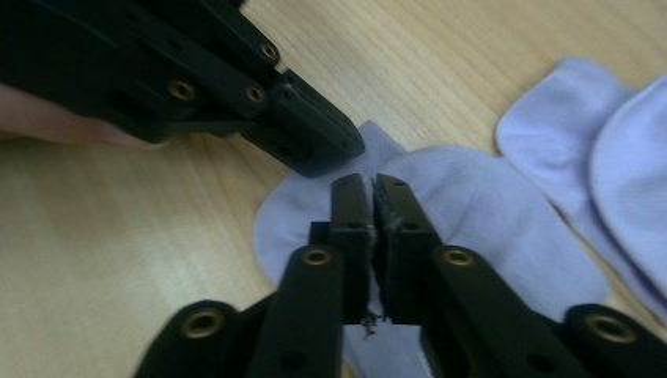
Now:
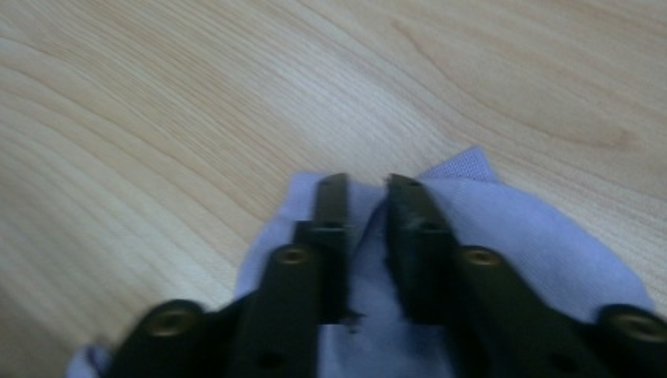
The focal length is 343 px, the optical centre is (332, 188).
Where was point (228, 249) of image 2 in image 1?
[487, 97]
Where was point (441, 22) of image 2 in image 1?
out of view
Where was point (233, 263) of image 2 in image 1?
[490, 108]
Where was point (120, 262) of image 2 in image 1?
[393, 80]
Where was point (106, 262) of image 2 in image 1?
[381, 77]
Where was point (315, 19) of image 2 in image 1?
out of view
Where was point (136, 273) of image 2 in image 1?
[406, 91]
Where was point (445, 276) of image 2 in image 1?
on the gripper
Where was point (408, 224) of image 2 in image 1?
on the gripper
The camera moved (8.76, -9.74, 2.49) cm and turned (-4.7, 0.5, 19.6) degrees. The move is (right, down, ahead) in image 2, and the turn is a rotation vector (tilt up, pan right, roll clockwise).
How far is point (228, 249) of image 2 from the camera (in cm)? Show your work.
In image 1: (487, 97)
Lens distortion: small
Without the rotation = (487, 97) rotated by (4.7, -0.5, -19.6) degrees = (443, 19)
Parallax in y = 19 - 249 = -230 px
Pixels from centre = 19 - 188 = -169 px
Depth = (focal length * move down - pixels from centre * move ahead) / parallax = (343 * (-9.74) - (-169) * 2.49) / (-230) = (-3340.82 - (-420.81)) / (-230) = -2920.01 / (-230) = 12.7 cm
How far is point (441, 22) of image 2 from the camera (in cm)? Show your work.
In image 1: out of view, so can't triangulate
Depth by eye: about 14.2 cm
